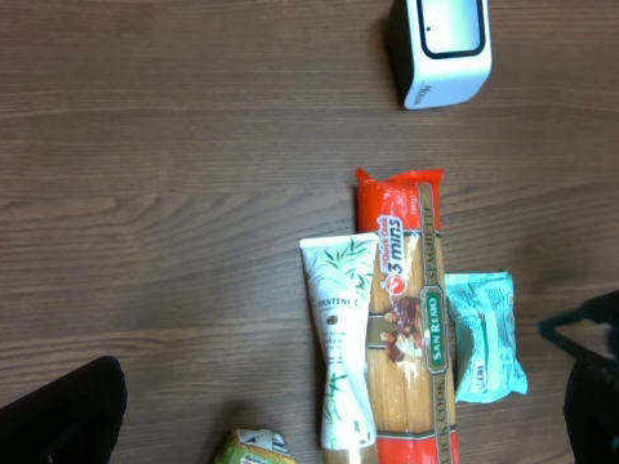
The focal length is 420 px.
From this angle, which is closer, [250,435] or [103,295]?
[250,435]

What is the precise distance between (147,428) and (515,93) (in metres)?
0.53

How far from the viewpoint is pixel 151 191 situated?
40.9cm

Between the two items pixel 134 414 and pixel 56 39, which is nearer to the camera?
pixel 134 414

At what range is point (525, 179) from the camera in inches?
18.43

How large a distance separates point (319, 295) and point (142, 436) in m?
0.19

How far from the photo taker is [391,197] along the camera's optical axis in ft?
1.30

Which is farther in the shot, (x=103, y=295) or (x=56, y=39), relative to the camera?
(x=56, y=39)

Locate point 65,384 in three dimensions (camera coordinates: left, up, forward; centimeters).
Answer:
(4.6, -2.9, 8.2)

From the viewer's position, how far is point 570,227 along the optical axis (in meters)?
0.46

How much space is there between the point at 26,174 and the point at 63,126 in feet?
0.18

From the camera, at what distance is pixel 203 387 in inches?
14.93

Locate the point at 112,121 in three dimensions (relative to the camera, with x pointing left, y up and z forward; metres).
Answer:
(0.190, 0.107, 0.418)

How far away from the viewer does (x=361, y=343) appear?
0.37 meters

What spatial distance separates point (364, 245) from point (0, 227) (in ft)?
1.06

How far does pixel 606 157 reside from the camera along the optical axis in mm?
491

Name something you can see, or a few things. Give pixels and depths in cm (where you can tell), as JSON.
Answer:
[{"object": "white barcode scanner", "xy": [441, 48], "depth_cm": 40.9}, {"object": "white tube", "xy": [339, 328], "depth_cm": 35.6}, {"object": "teal pouch", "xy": [486, 337], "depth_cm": 39.1}, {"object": "green packet", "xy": [262, 447]}, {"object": "orange spaghetti pack", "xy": [404, 321], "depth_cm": 37.9}]

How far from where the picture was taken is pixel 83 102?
1.370 feet
